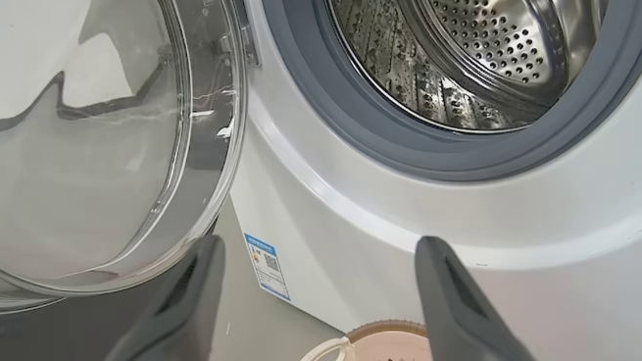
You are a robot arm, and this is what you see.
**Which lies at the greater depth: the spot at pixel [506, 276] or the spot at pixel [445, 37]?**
The spot at pixel [445, 37] is the more distant one.

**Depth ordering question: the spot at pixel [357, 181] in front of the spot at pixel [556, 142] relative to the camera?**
no

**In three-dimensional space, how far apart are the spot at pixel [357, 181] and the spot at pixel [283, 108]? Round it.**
~12 cm

